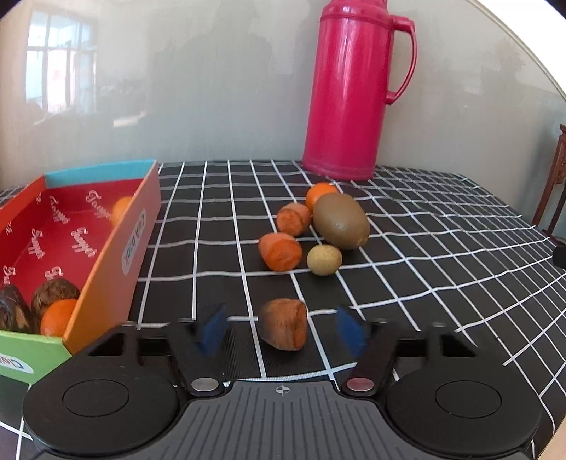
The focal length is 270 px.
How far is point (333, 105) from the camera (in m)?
0.366
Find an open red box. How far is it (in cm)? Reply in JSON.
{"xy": [106, 262], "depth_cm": 12.1}
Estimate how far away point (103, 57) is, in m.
0.303
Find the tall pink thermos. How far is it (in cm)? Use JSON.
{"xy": [348, 88], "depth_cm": 34.5}
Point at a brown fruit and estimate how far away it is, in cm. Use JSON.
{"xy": [283, 328], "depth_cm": 13.6}
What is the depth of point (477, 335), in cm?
16.0
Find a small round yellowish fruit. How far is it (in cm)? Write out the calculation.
Position in the image: (324, 260)
Edges: (306, 260), (342, 260)
Size in pixels = 342 − 306 = 36 px
Physical size ≈ 2.8 cm
Depth = focal length × physical size / size in pixels = 270 × 2.8 / 36 = 21.0 cm
